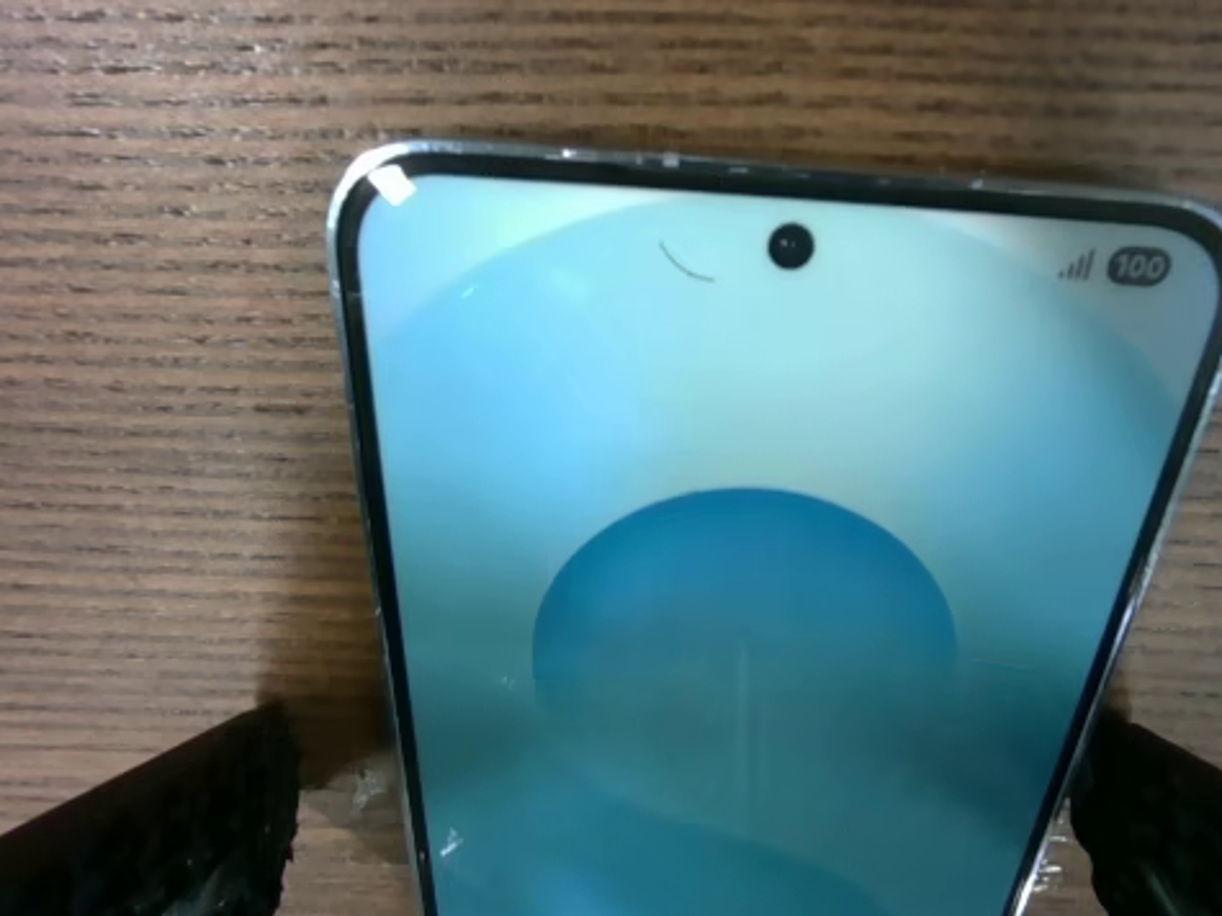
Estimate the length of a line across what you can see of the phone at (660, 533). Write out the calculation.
True span ≈ 7.3 cm
Edges: (369, 533), (1161, 533)
Span in the image = 1161 − 369 = 792 px
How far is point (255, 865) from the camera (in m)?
0.087
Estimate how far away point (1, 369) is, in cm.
7.7
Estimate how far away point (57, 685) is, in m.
0.094
